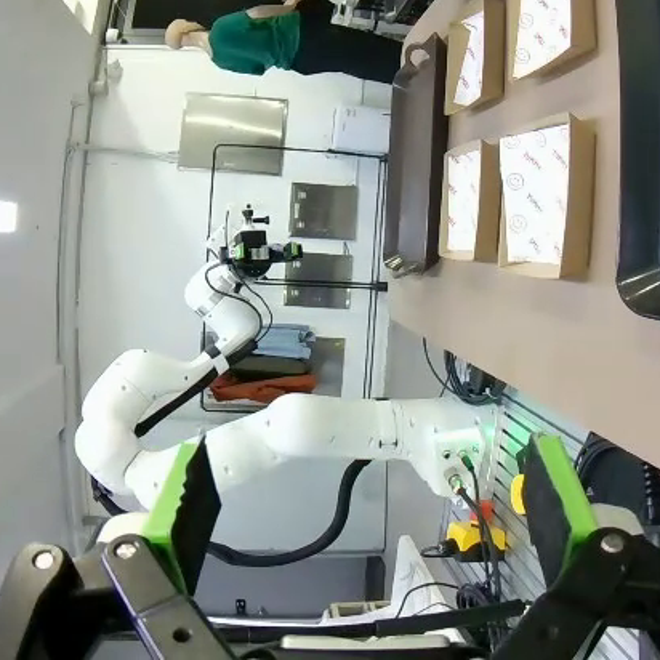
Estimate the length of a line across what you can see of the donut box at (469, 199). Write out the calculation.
True size ≈ 15.1 cm
Opposite edges: (469, 143), (469, 260)
Size in the image = 260 - 143 = 117 px
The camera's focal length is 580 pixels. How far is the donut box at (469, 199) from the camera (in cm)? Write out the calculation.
Distance from the camera = focal length × true size / size in the image = 580 × 15.1 / 117 = 74.9 cm
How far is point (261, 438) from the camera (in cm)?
96.7
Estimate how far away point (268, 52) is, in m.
2.753
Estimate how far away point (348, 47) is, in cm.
285.1
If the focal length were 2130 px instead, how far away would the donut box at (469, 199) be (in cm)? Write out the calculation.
Distance from the camera = focal length × true size / size in the image = 2130 × 15.1 / 117 = 274.9 cm
